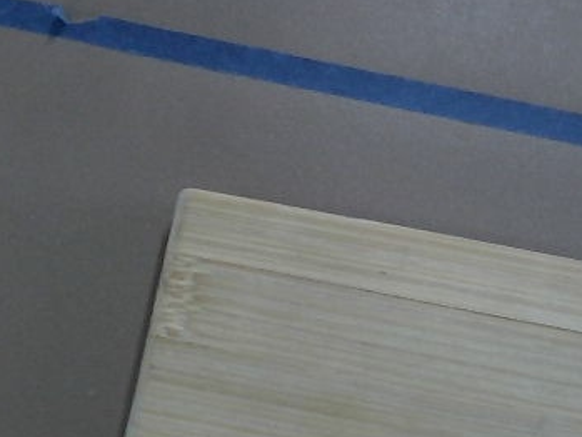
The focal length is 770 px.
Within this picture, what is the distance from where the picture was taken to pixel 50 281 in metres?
0.24

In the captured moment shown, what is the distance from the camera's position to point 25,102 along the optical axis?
250mm

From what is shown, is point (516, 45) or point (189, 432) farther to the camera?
point (516, 45)

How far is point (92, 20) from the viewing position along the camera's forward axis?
256 millimetres

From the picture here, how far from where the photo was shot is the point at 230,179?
0.25 meters

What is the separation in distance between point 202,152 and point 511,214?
100 mm

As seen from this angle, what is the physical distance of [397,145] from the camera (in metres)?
0.25

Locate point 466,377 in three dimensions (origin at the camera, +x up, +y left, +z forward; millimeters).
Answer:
(-46, -50, 220)

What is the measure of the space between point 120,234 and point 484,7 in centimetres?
14.1

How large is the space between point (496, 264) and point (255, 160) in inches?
3.18

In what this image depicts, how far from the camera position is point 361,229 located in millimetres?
227

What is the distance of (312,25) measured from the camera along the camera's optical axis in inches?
10.18

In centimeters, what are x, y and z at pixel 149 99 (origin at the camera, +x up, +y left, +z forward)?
(3.9, 4.6, 25.1)

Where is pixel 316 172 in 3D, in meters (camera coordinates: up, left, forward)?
(0.015, -0.008, 0.247)

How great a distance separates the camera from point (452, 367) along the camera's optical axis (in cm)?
22.1

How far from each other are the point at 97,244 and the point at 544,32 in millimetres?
161

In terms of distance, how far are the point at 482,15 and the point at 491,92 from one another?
0.03 meters

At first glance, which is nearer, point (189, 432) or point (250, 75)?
point (189, 432)

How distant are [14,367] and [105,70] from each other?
9.9cm

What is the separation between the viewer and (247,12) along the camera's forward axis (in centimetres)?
25.9

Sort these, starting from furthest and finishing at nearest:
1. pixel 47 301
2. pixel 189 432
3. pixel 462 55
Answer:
pixel 462 55 > pixel 47 301 > pixel 189 432

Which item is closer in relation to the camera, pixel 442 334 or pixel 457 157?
pixel 442 334

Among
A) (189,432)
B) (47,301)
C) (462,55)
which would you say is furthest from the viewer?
(462,55)
